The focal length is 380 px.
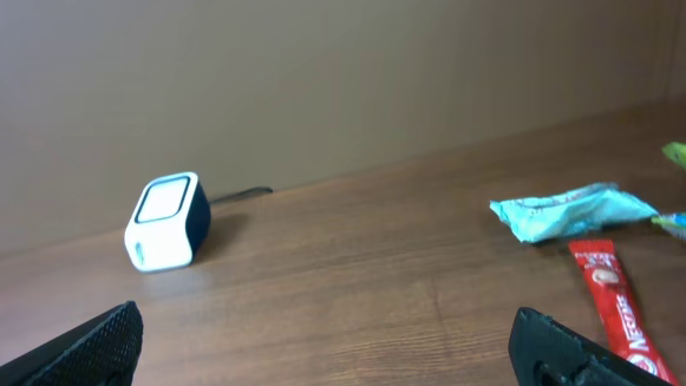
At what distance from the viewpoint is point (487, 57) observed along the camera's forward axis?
0.57 metres

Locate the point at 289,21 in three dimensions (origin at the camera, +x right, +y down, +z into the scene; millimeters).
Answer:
(-75, -240, 527)

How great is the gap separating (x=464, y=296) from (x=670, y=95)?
54.5 centimetres

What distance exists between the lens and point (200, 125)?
589 mm

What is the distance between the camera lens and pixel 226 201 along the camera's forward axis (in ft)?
2.14

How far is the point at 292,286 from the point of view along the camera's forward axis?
41.6 centimetres

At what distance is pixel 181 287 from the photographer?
46.1cm

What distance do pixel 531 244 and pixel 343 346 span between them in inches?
8.35

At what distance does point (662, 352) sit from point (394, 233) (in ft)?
0.83

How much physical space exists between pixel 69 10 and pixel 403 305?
577 mm

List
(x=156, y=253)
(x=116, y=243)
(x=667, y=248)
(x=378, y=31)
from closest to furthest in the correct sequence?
(x=667, y=248), (x=156, y=253), (x=378, y=31), (x=116, y=243)

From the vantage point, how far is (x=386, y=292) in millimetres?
375

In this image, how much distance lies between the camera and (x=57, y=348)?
6.7 cm

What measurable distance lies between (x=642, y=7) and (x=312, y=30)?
0.47 metres

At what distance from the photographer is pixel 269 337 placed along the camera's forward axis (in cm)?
35.6

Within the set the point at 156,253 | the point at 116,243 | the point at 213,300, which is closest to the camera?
the point at 213,300

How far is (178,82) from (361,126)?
11.24 inches

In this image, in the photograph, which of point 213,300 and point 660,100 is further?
point 660,100

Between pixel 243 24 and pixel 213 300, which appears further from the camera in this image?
pixel 243 24

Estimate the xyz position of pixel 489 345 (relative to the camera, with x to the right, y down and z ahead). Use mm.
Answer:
(112, 116, 299)

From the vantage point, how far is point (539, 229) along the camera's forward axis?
361mm

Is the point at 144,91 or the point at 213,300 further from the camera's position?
the point at 144,91

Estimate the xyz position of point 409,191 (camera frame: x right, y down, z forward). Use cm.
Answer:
(9.2, -0.2, 54.3)
